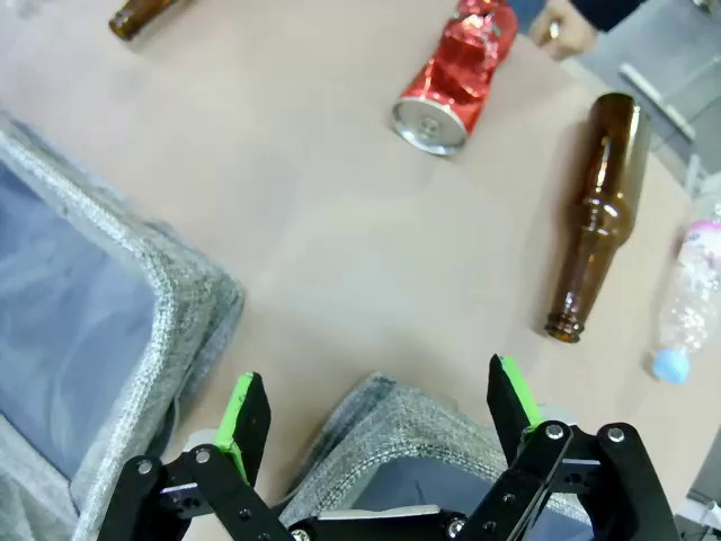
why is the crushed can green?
it's not green, it's red
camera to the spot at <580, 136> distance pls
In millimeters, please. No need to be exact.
288
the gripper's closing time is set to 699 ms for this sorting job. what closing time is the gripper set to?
699 ms
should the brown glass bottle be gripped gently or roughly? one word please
gently
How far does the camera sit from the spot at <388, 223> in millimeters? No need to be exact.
261
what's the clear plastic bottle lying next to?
it's lying next to a brown glass bottle.
